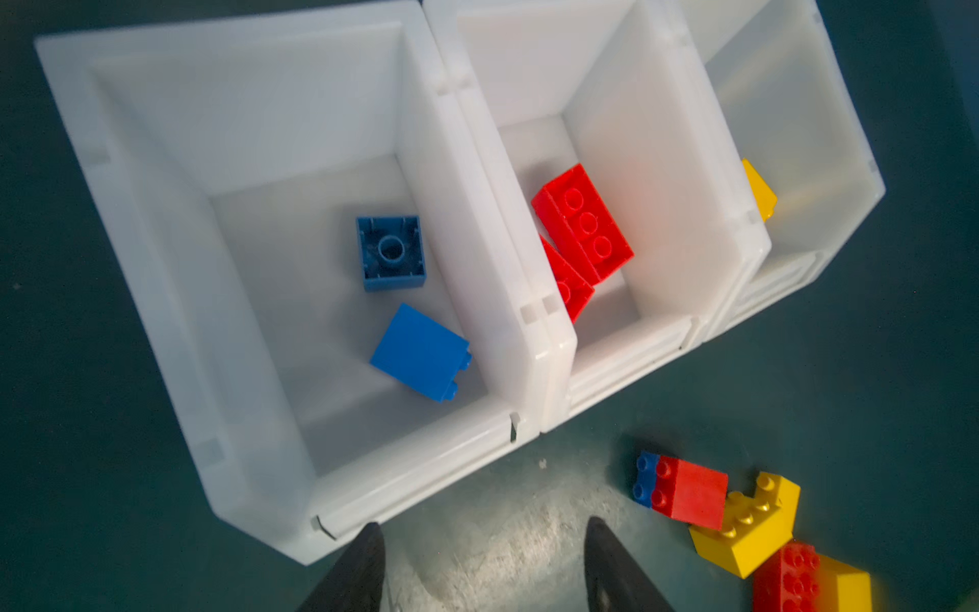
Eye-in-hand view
[request] Turning the photo upside down by spinning it 180 degrees, on which side would the blue brick at (x=647, y=460) appear, left or right?
[reply] Left.
[request] If the camera were pointing due north, would the red lego at (x=589, y=240) be west or east of the blue lego at (x=423, y=353)?
[reply] East.
[request] If the blue brick at (x=647, y=460) and the blue lego at (x=423, y=353) were packed into a tray keeping their left-to-right order from the photo, which end would the blue brick at (x=647, y=460) go in, right or left?
[reply] Right.
